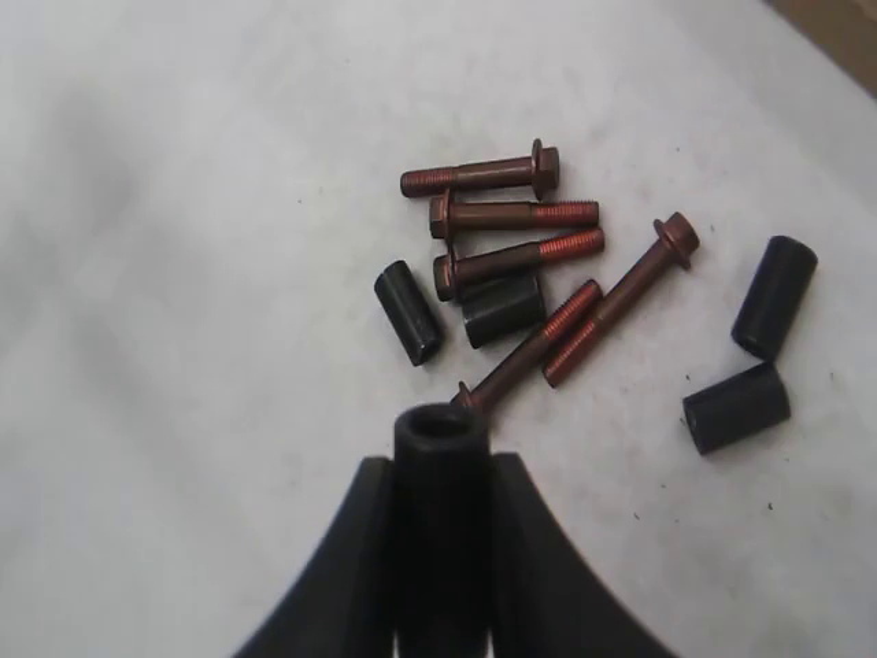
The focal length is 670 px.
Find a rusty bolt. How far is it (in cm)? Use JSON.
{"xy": [452, 218], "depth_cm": 27.9}
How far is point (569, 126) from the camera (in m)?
0.277
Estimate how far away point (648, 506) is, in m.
0.247
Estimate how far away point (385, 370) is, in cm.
28.0
